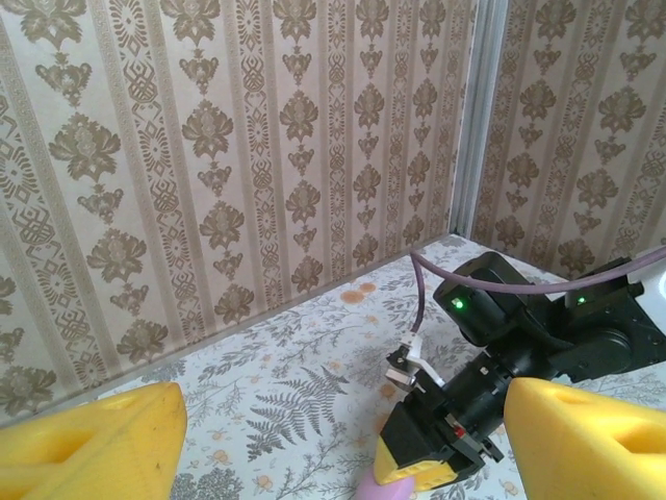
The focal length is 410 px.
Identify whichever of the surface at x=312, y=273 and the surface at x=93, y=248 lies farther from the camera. the surface at x=312, y=273
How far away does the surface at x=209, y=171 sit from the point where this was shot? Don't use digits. fifty-four centimetres
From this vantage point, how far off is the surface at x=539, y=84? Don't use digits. seventy-four centimetres
